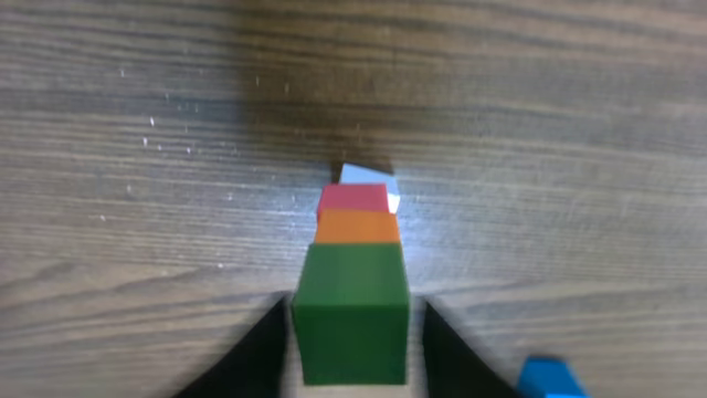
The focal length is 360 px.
how far up or down should you move the gripper, in its own frame, to line up on the red cube located at 354,201?
Answer:
1.2 cm up.
How far in front of the tool tip does the red cube located at 354,201 sit along the gripper's axis, ignoring sideways offset?
Answer:
4.3 cm.
From the tips of the fingers, how far is it to the green cube located at 351,299?
Answer:
2.0 cm.
My hand camera: how far up or down to the orange cube located at 356,227 from my aim?
Answer:
1.3 cm up.
What's the approach-axis offset to the orange cube located at 356,227 from the fingertips?
Answer:
2.3 cm.
